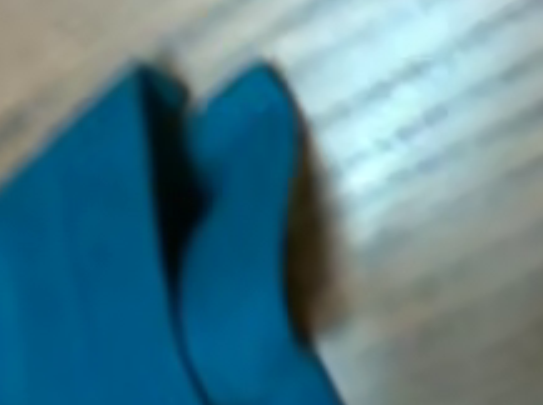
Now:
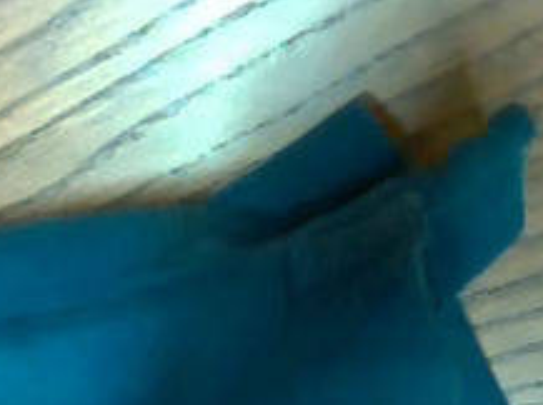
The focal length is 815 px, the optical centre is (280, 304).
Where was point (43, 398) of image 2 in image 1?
out of view
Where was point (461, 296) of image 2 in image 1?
out of view
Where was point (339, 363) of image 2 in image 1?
out of view
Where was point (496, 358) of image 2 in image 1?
out of view
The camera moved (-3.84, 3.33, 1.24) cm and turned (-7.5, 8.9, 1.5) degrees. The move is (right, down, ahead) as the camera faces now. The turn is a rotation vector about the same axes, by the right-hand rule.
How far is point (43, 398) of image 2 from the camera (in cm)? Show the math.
Match in image 1: out of view, so can't triangulate
Depth ≈ 20.2 cm
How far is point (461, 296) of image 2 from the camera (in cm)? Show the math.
Match in image 1: out of view, so can't triangulate
Depth ≈ 18.7 cm
